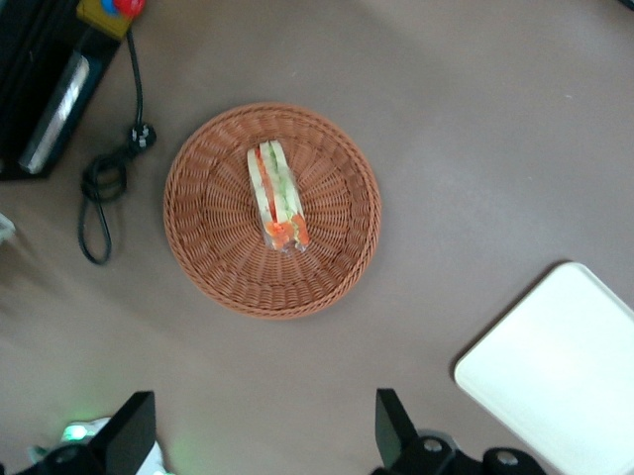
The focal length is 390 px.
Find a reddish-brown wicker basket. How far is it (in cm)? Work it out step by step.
Pixel: (212, 218)
Opposite edges: (195, 133), (350, 288)
Apparent span = sqrt((350 - 195)^2 + (288 - 133)^2) = 219 px
True span ≈ 30.1 cm
Distance = focal length * true span / apparent span = 390 * 30.1 / 219 = 53.6 cm
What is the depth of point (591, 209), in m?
0.567
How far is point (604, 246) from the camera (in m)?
0.577
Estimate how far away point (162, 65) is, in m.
0.540
